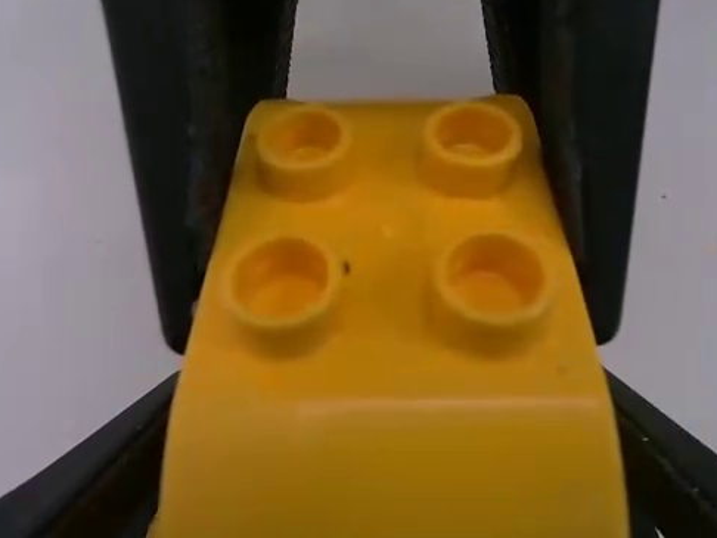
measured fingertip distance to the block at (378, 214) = 44 mm
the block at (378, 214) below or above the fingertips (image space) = above
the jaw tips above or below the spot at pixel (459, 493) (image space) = above
